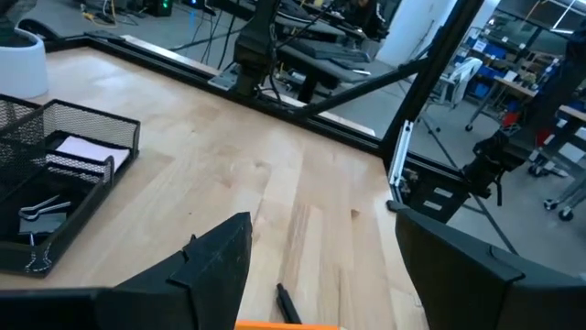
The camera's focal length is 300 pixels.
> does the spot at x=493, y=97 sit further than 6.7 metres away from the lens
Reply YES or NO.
NO
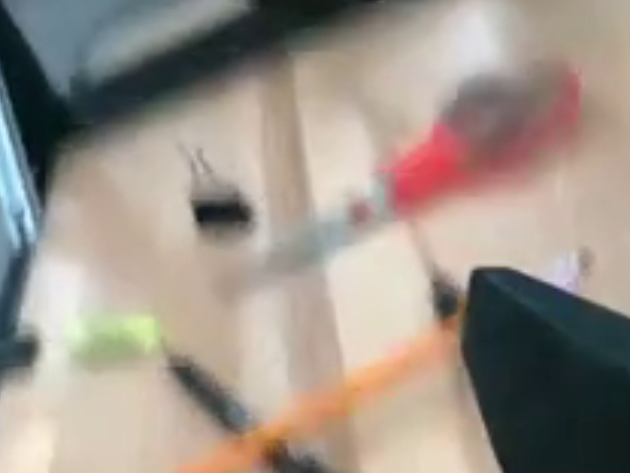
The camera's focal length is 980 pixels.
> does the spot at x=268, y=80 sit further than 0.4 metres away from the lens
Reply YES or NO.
YES
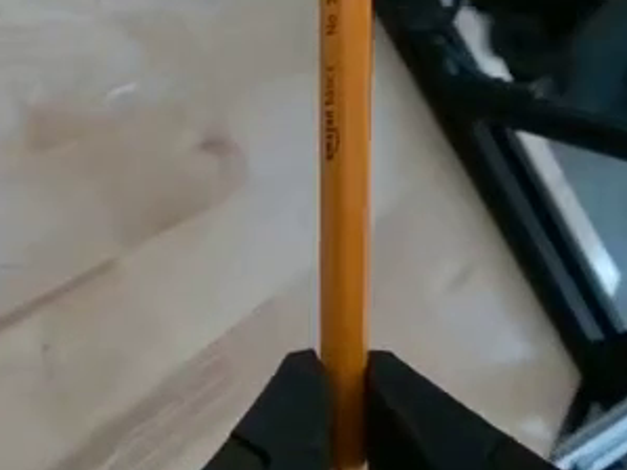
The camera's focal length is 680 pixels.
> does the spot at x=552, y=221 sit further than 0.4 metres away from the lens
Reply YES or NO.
YES
